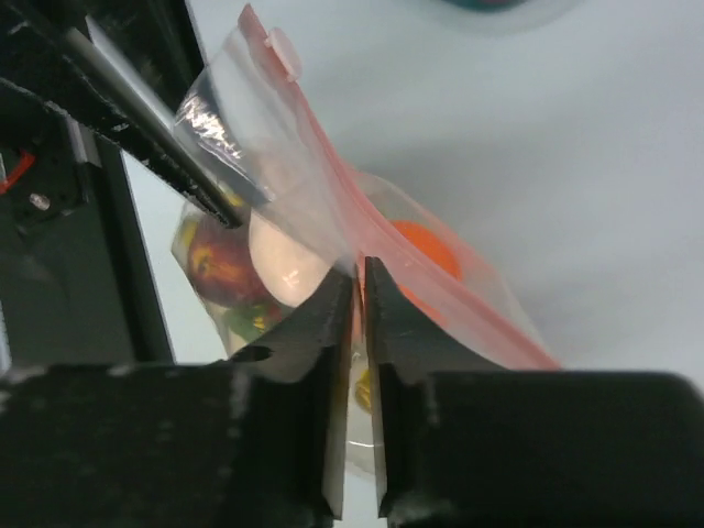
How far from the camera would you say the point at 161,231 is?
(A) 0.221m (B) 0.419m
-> (B)
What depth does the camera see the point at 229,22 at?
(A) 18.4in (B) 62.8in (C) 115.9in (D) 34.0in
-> (A)
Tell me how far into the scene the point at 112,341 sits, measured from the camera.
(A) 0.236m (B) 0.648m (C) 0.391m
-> (C)
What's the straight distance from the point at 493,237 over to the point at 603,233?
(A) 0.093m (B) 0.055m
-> (A)
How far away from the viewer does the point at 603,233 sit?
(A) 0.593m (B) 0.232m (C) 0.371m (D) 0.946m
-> (C)
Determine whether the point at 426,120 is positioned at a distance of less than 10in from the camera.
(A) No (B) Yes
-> (A)
